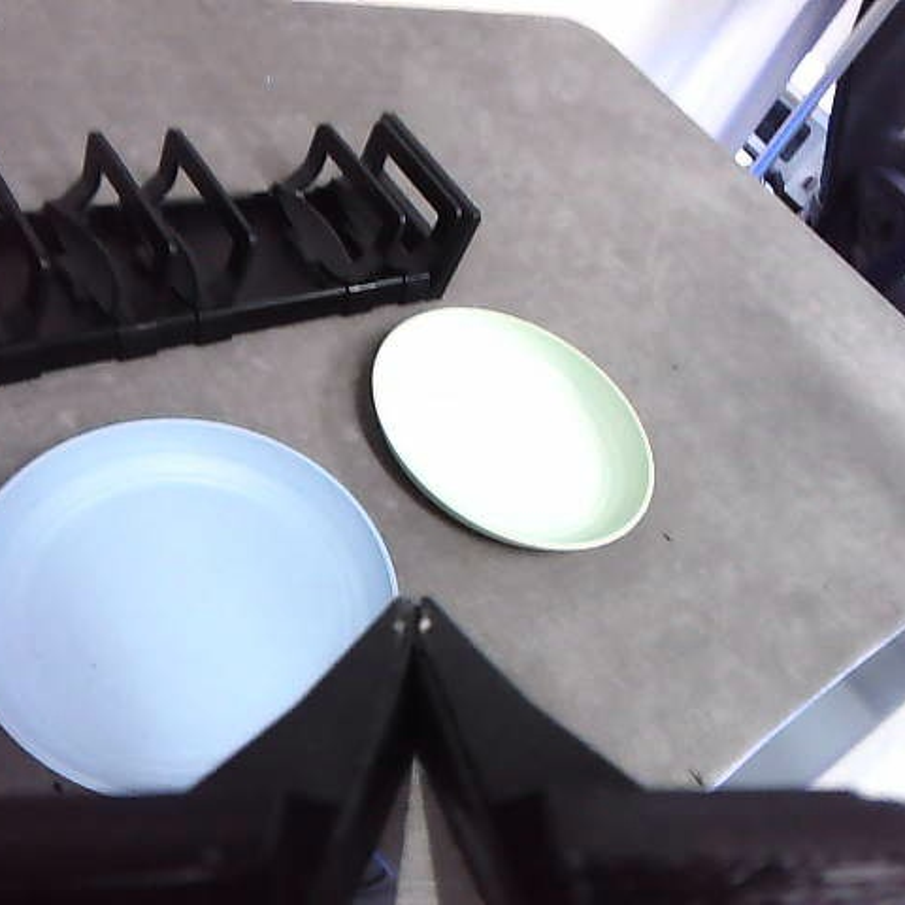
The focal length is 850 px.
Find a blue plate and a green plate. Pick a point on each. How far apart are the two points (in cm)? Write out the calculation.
Blue plate: pixel (174, 574), depth ≈ 41.9 cm
Green plate: pixel (504, 423), depth ≈ 57.7 cm
Gap across the image ≈ 19.5 cm
Depth gap = 57.7 - 41.9 = 15.8 cm
Distance = √(gap across the image² + depth gap²) = √(19.5² + 15.8²) = 25.1 cm
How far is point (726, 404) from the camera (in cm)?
68.6
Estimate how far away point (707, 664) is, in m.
0.512
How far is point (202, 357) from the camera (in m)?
0.519
